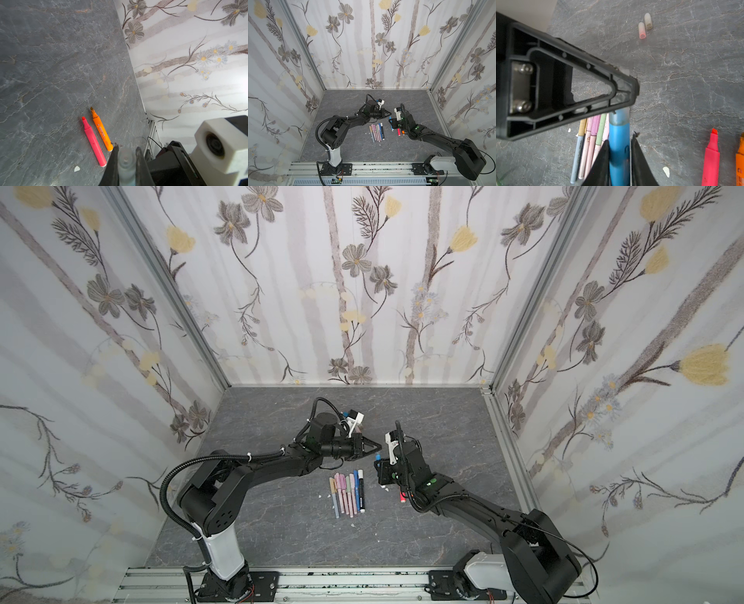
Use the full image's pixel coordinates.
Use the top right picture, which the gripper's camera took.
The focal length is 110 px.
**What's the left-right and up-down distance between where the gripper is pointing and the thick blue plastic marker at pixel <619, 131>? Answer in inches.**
right 0.0 inches, up 0.9 inches

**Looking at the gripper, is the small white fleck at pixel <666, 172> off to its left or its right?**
right

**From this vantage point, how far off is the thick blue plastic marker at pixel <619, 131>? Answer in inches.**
3.1 inches

